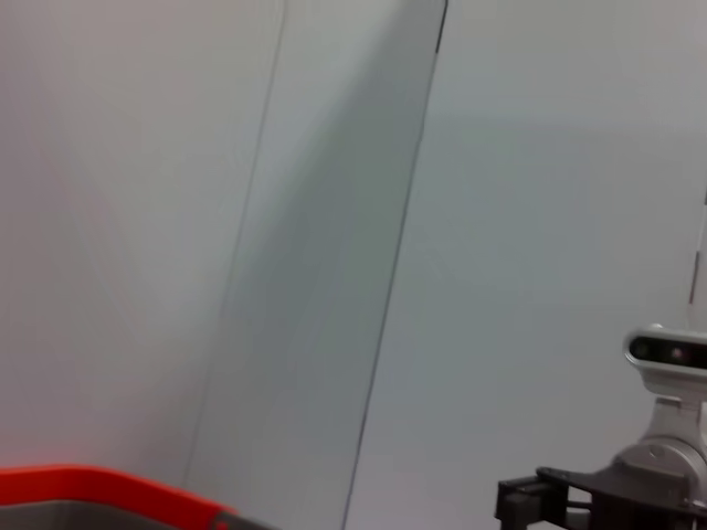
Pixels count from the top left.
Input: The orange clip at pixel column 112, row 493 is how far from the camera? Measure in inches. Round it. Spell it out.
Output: Twenty inches
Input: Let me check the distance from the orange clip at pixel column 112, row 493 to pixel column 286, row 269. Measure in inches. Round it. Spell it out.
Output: Twelve inches
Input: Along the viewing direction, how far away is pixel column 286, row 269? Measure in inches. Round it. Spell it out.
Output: Twenty-nine inches
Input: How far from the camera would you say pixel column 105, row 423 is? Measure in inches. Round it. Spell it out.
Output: Twenty-one inches
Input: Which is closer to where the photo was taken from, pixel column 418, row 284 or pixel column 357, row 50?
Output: Pixel column 357, row 50
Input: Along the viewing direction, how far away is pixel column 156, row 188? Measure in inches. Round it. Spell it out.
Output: Twenty-one inches
